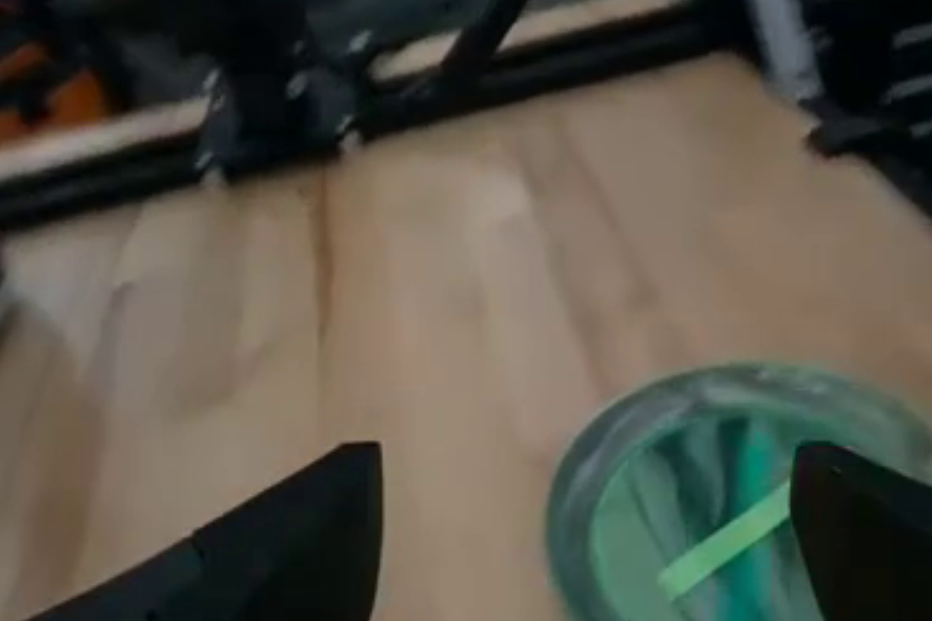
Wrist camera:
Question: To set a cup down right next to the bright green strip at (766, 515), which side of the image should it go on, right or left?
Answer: right

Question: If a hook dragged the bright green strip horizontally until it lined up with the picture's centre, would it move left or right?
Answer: left

